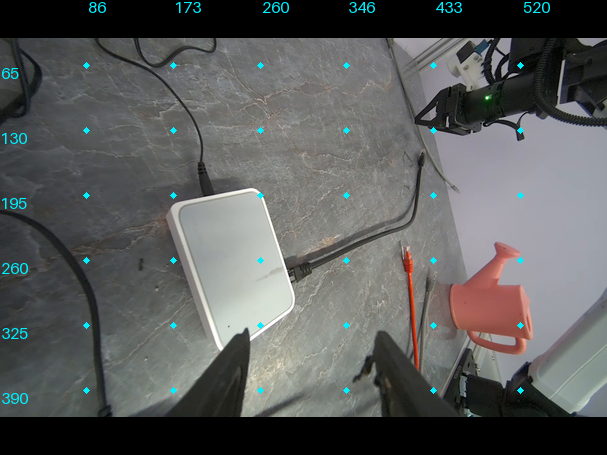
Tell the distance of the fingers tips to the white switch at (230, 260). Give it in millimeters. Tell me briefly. About 90 millimetres from the white switch at (230, 260).
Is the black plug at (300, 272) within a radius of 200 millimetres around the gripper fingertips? yes
